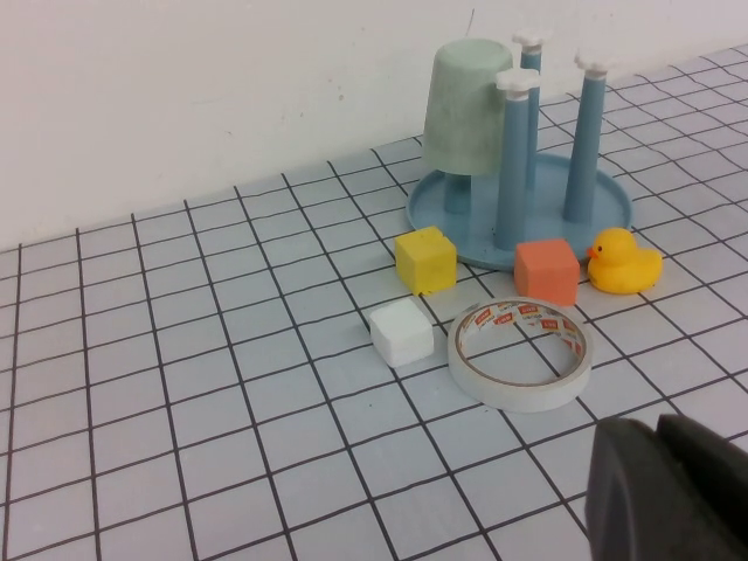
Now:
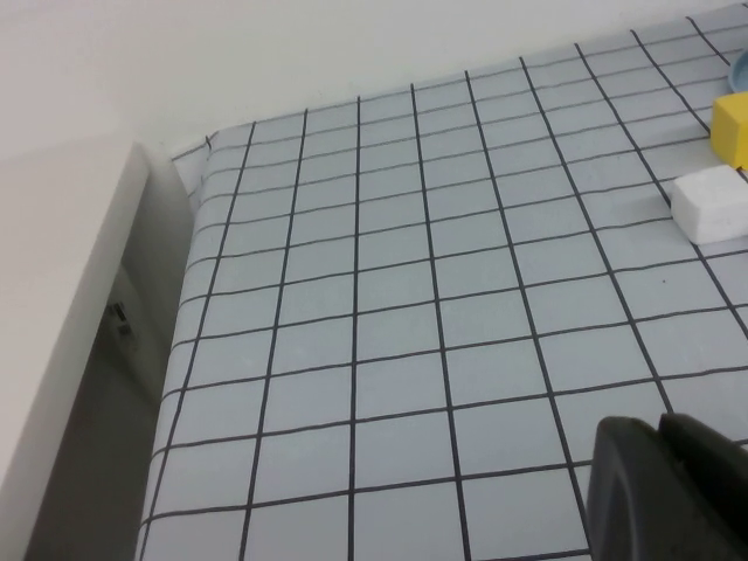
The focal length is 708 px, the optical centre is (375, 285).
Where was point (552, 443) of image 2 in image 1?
out of view
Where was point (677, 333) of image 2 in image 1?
[384, 453]
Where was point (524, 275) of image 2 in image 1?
[255, 412]
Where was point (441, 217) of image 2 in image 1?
[173, 359]
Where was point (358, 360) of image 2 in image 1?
[100, 527]
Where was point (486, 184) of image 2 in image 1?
[214, 320]
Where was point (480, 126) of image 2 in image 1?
[204, 259]
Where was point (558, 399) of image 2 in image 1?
[293, 534]
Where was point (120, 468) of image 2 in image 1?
out of view
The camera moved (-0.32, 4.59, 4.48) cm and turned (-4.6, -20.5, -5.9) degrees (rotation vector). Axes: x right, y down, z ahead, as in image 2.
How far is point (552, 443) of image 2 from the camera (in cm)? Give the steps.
In image 1: out of view, so can't triangulate
Depth ≈ 28.7 cm
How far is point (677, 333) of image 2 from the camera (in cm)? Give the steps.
In image 1: (384, 453)
Lens distortion: small
Without the rotation = (384, 453) rotated by (4.6, 20.5, 5.9) degrees = (631, 416)
Shift in y = 416 − 333 = 83 px
Pixels from centre = 416 − 285 = 131 px
Depth = (focal length × move down − pixels from centre × move ahead) ÷ shift = (708 × 4.59 − 131 × 4.48) ÷ 83 = (3249.72 − 586.88) ÷ 83 = 2662.84 ÷ 83 = 32.1 cm
